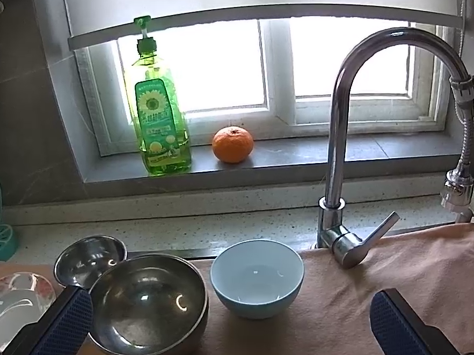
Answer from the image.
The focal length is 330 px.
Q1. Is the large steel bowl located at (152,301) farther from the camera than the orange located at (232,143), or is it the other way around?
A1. The orange.

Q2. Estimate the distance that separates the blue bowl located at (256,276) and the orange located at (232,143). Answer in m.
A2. 0.263 m.

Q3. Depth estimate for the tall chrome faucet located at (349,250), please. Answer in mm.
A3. 418 mm.

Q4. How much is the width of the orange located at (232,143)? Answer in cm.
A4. 7.6 cm.

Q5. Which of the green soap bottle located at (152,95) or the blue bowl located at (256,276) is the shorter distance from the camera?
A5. The blue bowl.

